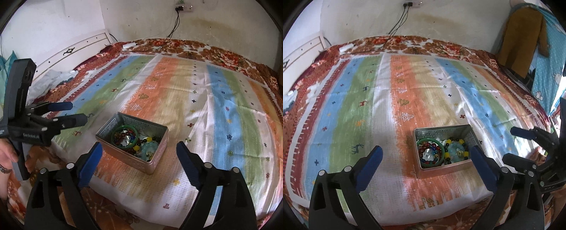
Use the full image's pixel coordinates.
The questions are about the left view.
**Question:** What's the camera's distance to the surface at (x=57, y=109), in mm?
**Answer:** Roughly 179 millimeters from the viewpoint.

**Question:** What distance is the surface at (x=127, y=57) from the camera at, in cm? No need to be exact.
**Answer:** 79 centimeters, roughly.

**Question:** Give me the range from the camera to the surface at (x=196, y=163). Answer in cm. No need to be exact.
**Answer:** About 8 centimeters from the camera.

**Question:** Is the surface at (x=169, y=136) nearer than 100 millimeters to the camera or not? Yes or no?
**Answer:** No

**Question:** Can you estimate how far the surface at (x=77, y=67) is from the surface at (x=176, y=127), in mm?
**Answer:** It comes to 945 millimeters.

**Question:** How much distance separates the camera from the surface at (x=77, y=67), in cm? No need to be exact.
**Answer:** About 78 centimeters from the camera.

